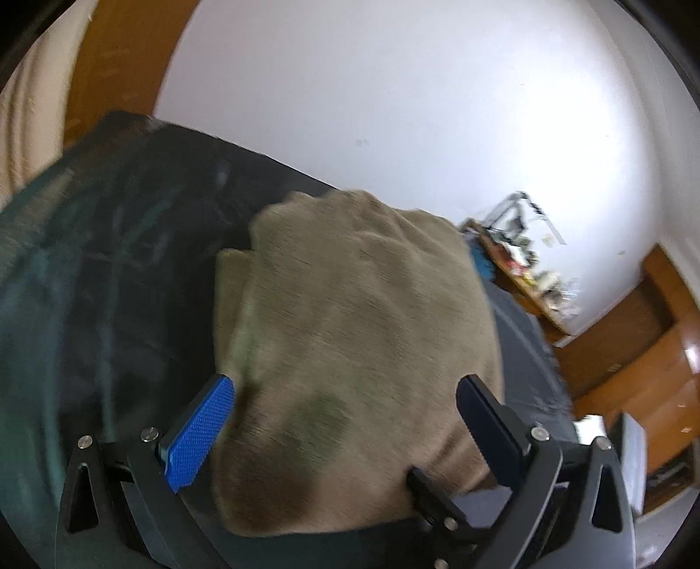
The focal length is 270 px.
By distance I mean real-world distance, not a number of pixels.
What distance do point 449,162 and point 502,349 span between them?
1.258 metres

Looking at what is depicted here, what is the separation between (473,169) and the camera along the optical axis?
1.351 metres

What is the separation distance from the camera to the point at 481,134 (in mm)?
1177

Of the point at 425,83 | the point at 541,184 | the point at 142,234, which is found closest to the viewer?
the point at 142,234

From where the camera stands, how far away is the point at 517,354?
50.2 cm

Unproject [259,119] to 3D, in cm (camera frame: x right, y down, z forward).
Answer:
(-49.6, -93.1, 114.1)

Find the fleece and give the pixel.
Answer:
(350, 327)

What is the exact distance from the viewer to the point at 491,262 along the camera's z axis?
4.740 feet

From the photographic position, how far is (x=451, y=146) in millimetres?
1260

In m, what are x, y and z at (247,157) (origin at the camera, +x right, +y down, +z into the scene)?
(-0.149, -0.194, 0.325)

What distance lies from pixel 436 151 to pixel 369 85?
20.82 inches

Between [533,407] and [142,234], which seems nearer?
[142,234]

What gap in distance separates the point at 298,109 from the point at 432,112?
710 mm

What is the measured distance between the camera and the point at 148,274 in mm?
157

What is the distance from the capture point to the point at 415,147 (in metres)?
1.280

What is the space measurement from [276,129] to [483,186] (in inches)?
50.67

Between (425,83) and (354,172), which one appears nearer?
(425,83)

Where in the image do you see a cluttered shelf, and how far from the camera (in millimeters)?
(525, 266), 1491 millimeters

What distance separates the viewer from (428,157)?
132.0 centimetres
